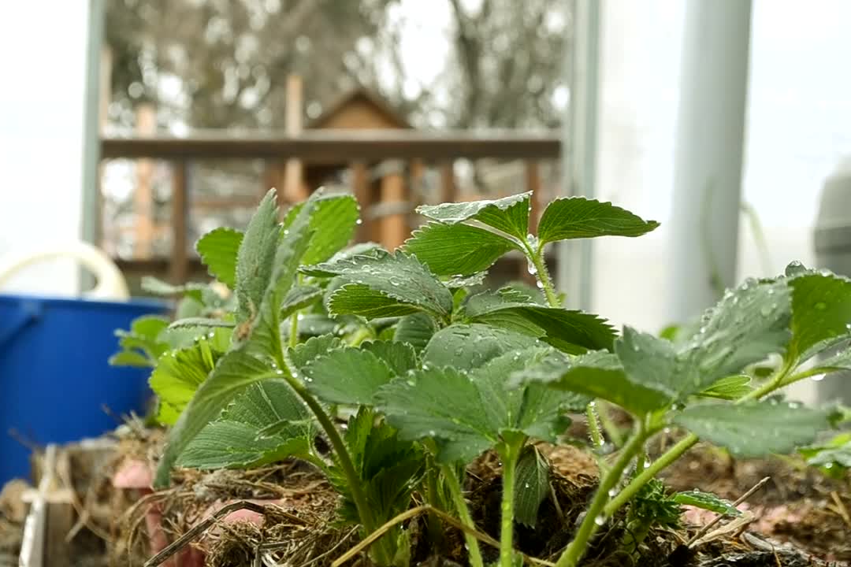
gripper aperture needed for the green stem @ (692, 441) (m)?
about 0.004 meters

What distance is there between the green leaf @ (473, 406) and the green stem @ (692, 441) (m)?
about 0.095 meters

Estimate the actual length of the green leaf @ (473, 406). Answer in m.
about 0.084 meters

